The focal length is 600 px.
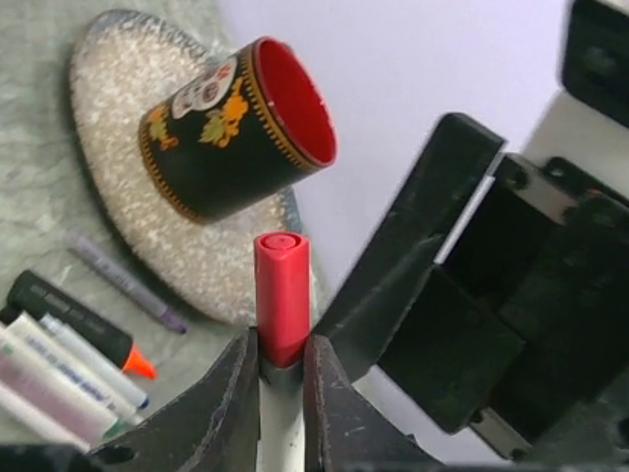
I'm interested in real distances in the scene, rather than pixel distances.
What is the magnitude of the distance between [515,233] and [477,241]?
1.3 cm

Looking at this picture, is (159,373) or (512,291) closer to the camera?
(512,291)

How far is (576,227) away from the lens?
0.564 ft

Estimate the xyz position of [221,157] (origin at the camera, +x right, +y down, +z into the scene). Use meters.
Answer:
(-0.064, -0.054, 0.418)

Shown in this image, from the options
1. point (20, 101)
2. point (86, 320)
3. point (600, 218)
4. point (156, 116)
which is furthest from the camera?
point (156, 116)

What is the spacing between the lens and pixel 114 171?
41.0 centimetres

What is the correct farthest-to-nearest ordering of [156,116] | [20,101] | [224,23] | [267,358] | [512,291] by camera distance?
[224,23] → [156,116] → [20,101] → [512,291] → [267,358]

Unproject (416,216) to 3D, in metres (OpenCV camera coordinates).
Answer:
(0.031, -0.006, 0.183)

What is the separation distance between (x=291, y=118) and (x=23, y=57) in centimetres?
19.7

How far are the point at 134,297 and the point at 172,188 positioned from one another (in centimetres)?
9.3

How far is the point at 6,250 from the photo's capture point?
0.320 meters

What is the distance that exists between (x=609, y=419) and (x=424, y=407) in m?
0.074

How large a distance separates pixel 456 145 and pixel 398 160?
19.56 inches

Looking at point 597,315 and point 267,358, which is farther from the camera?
point 597,315

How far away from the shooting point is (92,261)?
1.194ft

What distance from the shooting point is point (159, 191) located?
44.1 centimetres

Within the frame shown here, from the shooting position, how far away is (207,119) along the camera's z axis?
414mm

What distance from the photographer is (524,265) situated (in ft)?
0.634

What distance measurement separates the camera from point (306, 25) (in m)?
0.703

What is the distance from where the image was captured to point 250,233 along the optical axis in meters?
0.536

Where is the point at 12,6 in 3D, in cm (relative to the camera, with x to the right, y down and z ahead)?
(-20.0, -15.2, 40.2)

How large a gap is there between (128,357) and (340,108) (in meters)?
0.435
